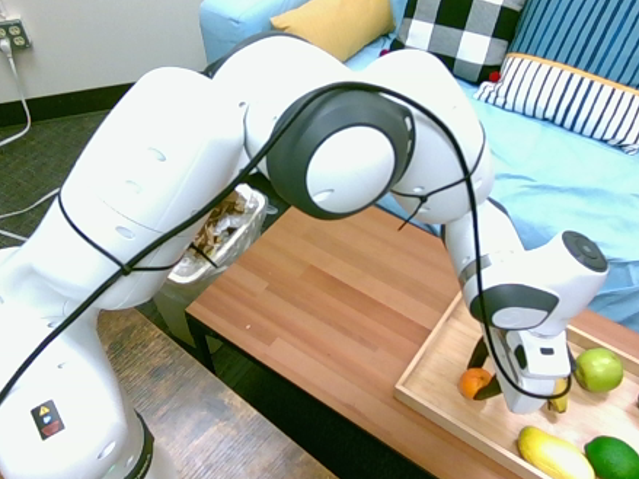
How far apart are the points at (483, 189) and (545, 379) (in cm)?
38.9
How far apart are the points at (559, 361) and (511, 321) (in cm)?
12.6
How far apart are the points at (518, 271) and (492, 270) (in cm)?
3.1
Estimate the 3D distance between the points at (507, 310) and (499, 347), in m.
0.199
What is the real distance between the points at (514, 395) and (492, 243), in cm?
24.5
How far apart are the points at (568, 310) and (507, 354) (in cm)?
14.3
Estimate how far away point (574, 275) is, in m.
0.724
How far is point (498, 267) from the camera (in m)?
0.736
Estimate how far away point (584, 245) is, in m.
0.738
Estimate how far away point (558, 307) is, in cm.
73.4
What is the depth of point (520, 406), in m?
0.835
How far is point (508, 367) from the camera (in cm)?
86.9
